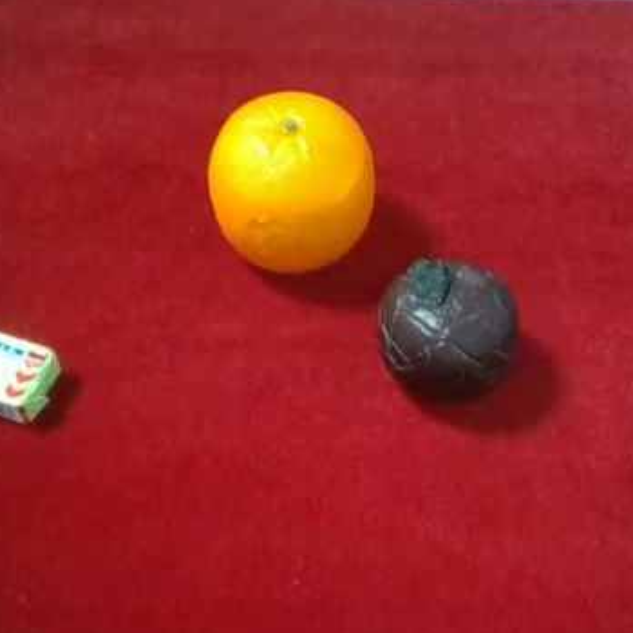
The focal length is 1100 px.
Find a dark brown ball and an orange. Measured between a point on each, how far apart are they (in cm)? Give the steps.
Dark brown ball: pixel (449, 319), depth ≈ 43.3 cm
Orange: pixel (293, 167), depth ≈ 45.5 cm
Offset across the image ≈ 8.9 cm
Depth offset = 45.5 - 43.3 = 2.2 cm
Distance = √(offset across the image² + depth offset²) = √(8.9² + 2.2²) = 9.2 cm
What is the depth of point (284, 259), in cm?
47.9
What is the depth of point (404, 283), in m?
0.450
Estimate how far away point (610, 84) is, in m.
0.598
